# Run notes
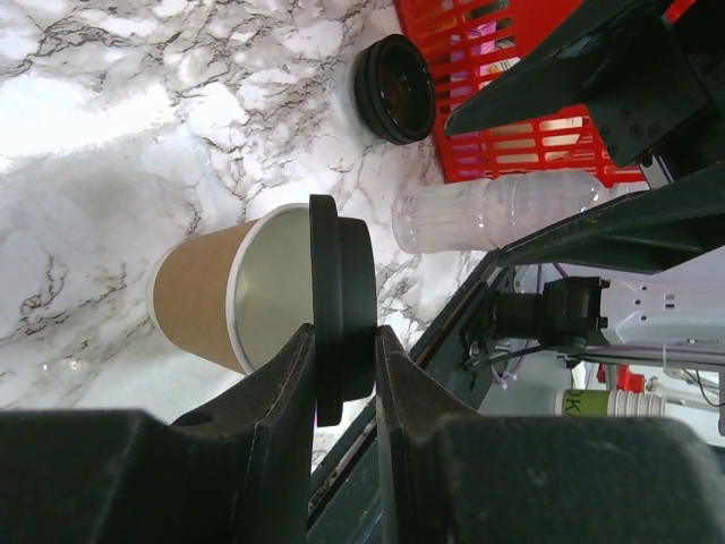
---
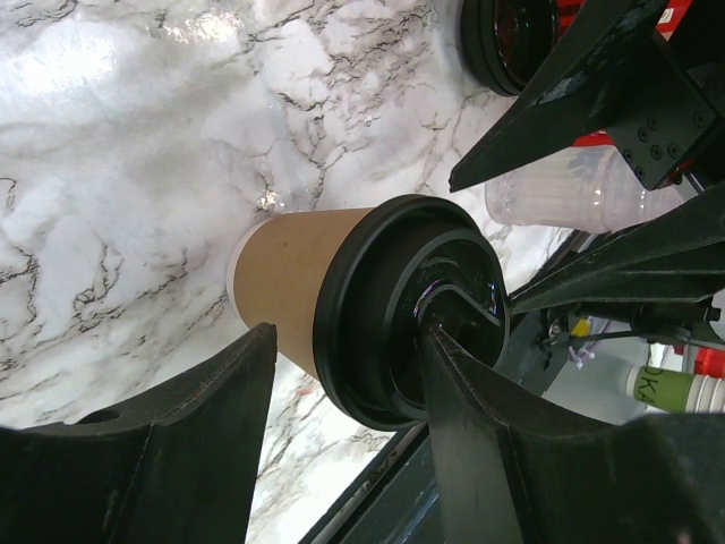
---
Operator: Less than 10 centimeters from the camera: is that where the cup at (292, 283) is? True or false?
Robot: False
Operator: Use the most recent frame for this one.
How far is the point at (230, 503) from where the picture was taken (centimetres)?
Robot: The depth is 9.7 centimeters.
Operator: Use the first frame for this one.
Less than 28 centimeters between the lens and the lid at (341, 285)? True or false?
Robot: True
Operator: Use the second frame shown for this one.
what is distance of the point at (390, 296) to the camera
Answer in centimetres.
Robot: 13.4 centimeters.
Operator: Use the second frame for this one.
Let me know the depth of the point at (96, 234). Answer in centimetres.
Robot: About 17.1 centimeters from the camera.
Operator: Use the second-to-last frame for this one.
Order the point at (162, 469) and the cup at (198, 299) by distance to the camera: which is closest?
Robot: the point at (162, 469)
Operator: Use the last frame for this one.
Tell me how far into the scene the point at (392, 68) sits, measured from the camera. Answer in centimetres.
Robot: That's 26.8 centimeters.
